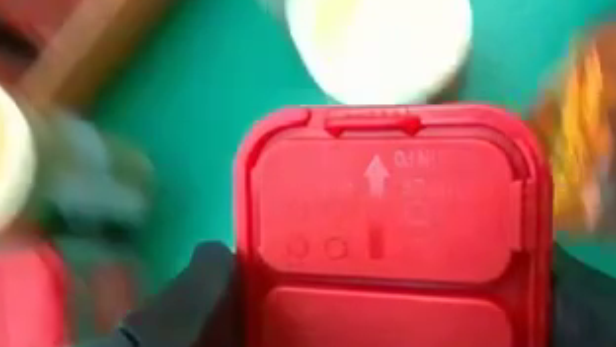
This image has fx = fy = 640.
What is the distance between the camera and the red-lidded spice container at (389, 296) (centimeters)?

9.2 centimeters.

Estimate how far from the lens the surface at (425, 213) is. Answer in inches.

3.5 inches.

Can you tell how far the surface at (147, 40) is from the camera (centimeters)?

33.4 centimeters.

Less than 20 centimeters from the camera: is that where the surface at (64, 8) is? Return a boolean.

False

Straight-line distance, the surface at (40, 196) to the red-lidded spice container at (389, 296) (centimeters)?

17.7 centimeters.

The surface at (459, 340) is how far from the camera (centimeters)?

9.0 centimeters.

